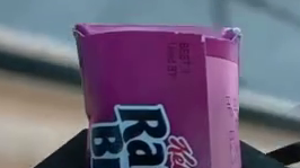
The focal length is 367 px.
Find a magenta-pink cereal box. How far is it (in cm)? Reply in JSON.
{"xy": [158, 159], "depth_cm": 7.3}
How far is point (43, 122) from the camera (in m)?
0.331
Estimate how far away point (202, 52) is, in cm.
7.7
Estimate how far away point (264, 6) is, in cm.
242.5
